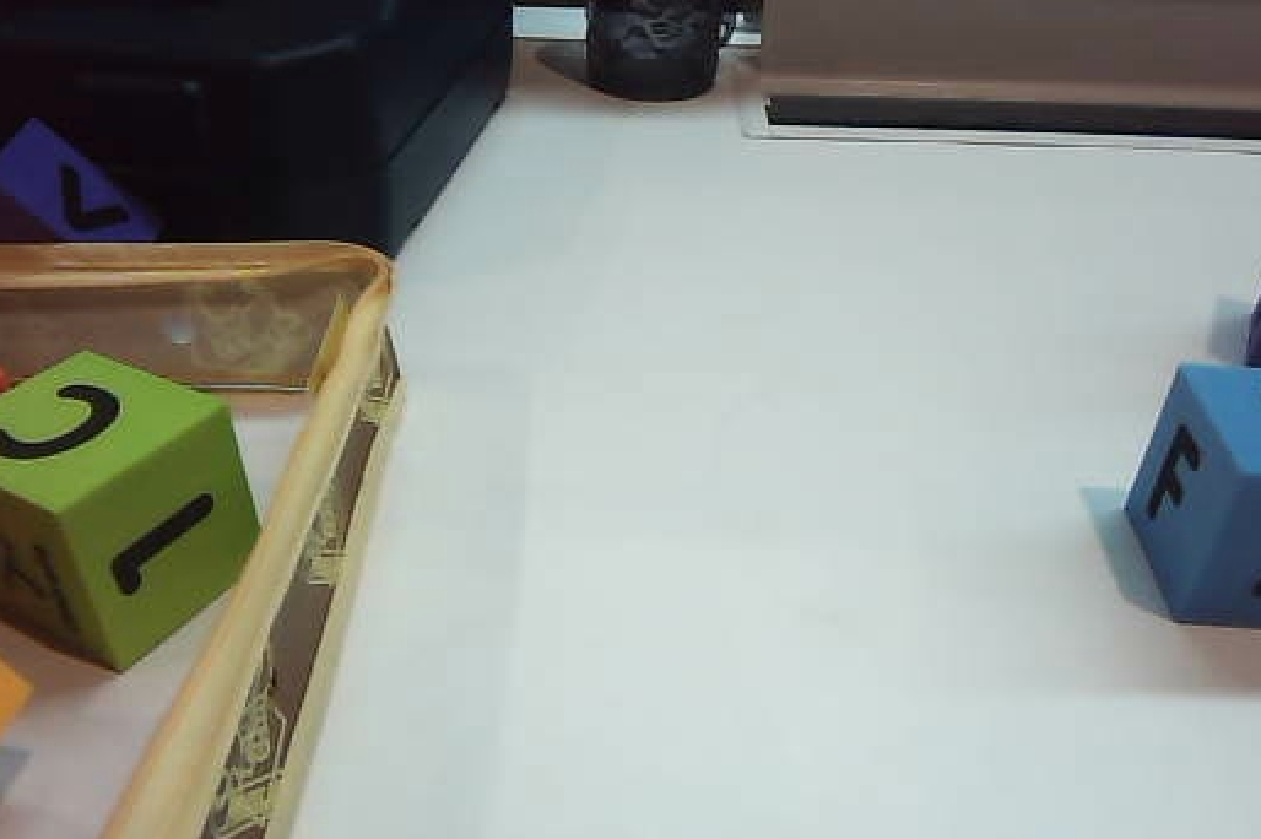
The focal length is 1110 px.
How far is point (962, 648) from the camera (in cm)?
29.1
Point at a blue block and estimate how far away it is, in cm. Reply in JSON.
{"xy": [1259, 491], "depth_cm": 26.9}
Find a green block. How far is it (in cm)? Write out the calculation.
Position in the image: (94, 486)
Endpoints: (39, 376), (174, 630)
Size in pixels = √((174 − 39)² + (630 − 376)²) = 288 px
Real size ≈ 7.1 cm
Depth = focal length × real size ÷ size in pixels = 1110 × 7.1 ÷ 288 = 27.4 cm
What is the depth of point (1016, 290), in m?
0.45
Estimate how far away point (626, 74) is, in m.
0.62
